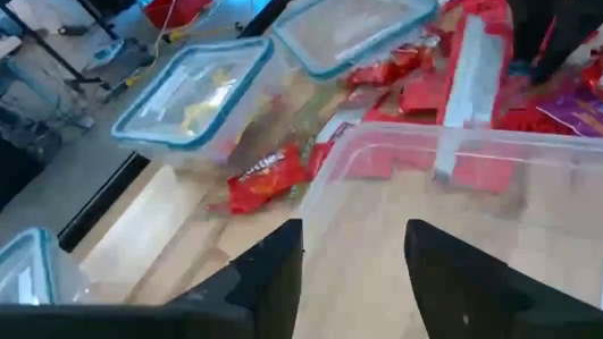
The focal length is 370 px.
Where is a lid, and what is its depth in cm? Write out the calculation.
Location: (178, 112)
Edges: (152, 142), (245, 39)
Span in pixels = sqrt((245 - 152)**2 + (142 - 39)**2) = 139 px
Actual span ~ 16.5 cm
Depth = focal length * actual span / span in pixels = 370 * 16.5 / 139 = 43.9 cm
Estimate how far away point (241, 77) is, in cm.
39.1
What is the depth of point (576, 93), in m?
0.299
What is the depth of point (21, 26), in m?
2.752
